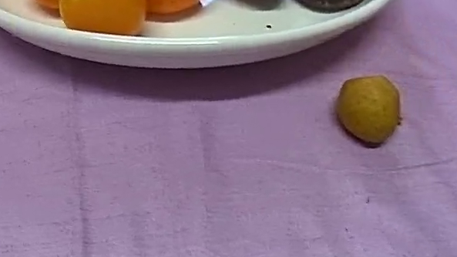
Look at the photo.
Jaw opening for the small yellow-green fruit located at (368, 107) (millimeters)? 28 mm
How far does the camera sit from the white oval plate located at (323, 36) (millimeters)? 180 mm
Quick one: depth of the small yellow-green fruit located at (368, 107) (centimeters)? 18.0 cm
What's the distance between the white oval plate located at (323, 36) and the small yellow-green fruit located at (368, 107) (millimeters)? 33 mm
